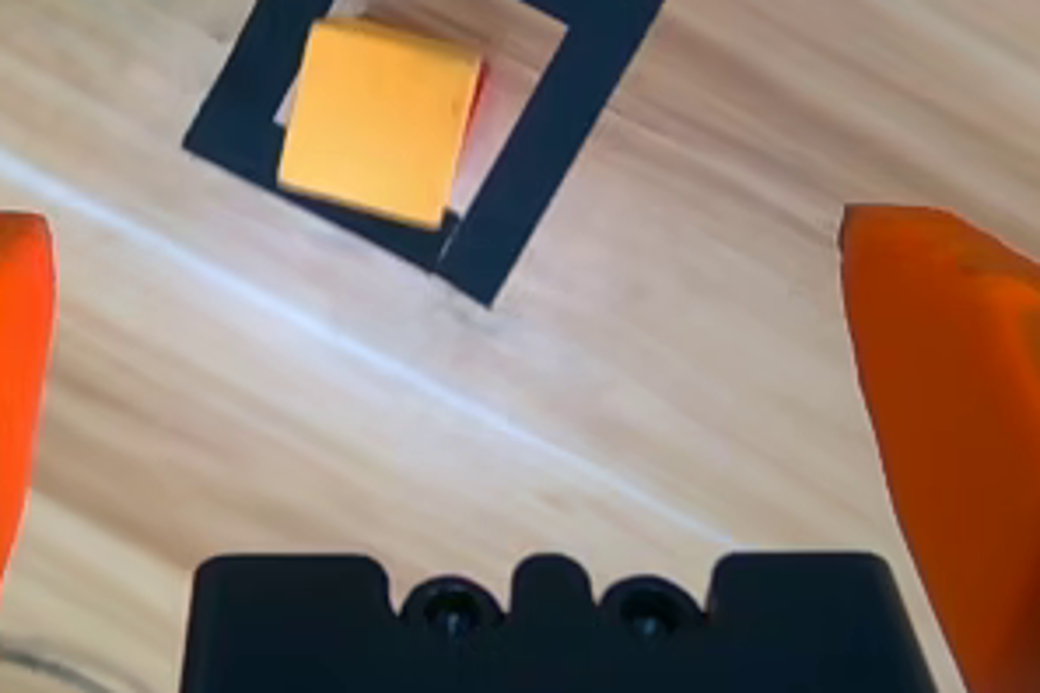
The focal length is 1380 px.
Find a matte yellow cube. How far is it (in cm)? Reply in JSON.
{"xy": [383, 96], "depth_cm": 31.3}
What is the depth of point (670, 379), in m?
0.401
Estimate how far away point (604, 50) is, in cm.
38.7
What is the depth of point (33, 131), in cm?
40.5
